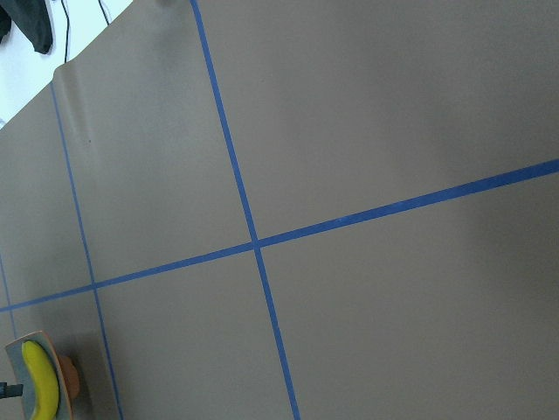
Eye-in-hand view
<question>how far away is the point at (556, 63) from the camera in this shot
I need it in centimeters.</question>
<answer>I'd say 31.5cm.</answer>
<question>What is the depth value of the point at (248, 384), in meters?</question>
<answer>It's roughly 0.534m from the lens.</answer>
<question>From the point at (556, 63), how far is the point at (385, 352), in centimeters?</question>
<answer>I get 30.2cm.</answer>
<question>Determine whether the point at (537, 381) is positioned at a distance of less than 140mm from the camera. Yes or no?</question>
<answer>No.</answer>
